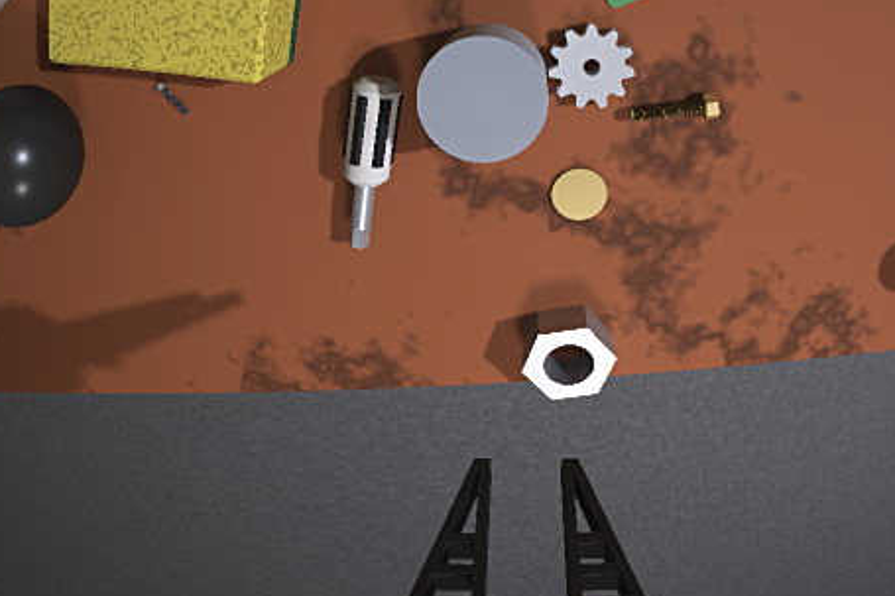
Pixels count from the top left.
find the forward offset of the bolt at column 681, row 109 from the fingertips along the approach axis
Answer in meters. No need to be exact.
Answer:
0.14 meters
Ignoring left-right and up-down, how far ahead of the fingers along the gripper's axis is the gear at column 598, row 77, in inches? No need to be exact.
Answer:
5 inches
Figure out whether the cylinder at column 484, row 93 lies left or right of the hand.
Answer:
left
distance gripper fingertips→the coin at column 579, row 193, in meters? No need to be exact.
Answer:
0.15 meters
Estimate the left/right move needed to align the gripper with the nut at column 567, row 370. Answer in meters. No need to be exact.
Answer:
right by 0.02 meters
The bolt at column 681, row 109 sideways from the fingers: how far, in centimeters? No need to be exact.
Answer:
right by 6 centimeters
